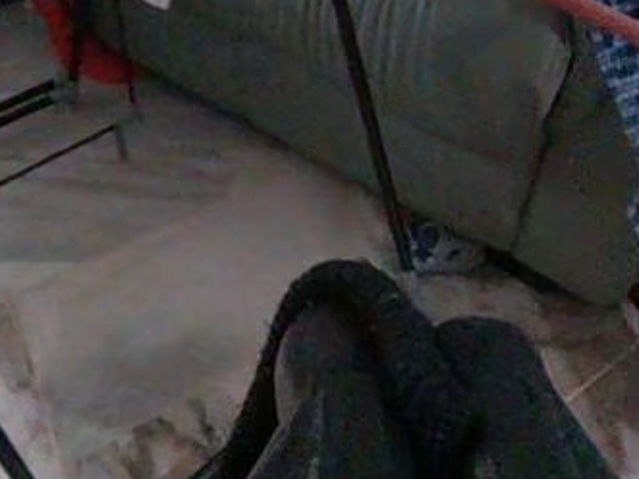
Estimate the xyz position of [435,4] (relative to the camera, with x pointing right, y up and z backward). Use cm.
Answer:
(13.5, 27.1, -93.0)

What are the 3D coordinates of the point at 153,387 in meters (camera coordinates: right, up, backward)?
(-0.204, -0.182, -0.968)

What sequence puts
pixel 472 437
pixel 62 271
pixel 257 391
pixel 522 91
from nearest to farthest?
pixel 472 437 < pixel 257 391 < pixel 522 91 < pixel 62 271

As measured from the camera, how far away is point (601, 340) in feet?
3.489

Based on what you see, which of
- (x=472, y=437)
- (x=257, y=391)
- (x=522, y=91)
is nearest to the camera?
(x=472, y=437)

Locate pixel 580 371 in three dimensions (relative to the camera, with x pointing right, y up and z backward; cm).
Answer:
(34.7, -17.6, -102.2)

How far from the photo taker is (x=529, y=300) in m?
1.116

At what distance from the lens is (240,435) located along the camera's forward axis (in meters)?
0.104

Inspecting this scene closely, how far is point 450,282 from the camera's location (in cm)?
113.0

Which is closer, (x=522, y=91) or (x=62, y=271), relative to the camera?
(x=522, y=91)

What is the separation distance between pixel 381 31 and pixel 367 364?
940mm

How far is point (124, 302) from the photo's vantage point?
3.514ft

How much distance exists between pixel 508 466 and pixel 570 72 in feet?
2.840

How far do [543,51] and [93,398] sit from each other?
2.158ft

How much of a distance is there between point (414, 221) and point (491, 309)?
0.588 feet

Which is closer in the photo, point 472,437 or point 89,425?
point 472,437

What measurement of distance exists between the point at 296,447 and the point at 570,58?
0.863 meters

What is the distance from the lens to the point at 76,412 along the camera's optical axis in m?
0.934

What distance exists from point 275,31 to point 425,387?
1.078 m

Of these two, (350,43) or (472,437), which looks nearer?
(472,437)

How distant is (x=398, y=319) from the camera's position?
0.271 feet

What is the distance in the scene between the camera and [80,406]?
0.941 m

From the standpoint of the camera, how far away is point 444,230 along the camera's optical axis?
1.148m
